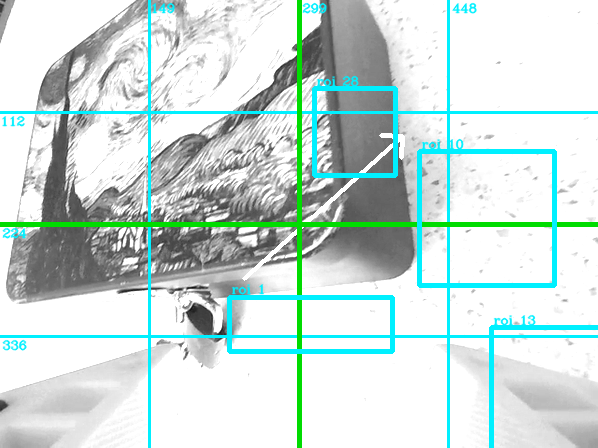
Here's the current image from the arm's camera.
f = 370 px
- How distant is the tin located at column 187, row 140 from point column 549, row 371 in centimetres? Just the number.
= 11.5
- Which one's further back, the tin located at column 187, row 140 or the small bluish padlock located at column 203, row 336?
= small bluish padlock
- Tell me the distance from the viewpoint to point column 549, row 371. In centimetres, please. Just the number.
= 7.3
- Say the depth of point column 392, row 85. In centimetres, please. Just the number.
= 17.1
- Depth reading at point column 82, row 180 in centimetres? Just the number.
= 15.2
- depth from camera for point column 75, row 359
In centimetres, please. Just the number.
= 25.4
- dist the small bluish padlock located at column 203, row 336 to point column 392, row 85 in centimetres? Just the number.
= 14.5
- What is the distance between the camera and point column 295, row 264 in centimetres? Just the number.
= 9.3
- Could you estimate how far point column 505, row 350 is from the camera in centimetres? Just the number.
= 12.5
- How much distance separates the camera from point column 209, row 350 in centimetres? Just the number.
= 16.7
